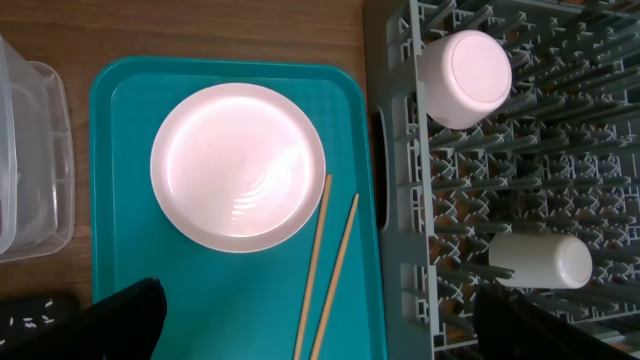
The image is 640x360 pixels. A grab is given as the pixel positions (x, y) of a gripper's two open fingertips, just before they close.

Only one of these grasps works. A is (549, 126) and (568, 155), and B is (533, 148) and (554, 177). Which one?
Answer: A

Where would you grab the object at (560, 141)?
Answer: [[547, 131], [557, 154]]

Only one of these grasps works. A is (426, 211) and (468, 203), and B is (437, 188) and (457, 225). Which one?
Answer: B

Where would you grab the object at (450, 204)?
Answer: [[443, 192], [450, 223]]

